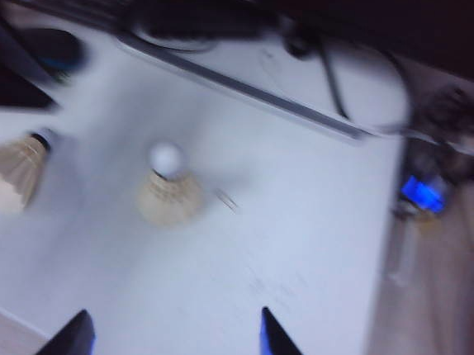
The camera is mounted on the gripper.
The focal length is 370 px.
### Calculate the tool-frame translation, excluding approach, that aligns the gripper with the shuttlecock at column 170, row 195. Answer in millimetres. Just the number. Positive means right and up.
[-32, -104]

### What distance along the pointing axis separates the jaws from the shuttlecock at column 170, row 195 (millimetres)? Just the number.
195

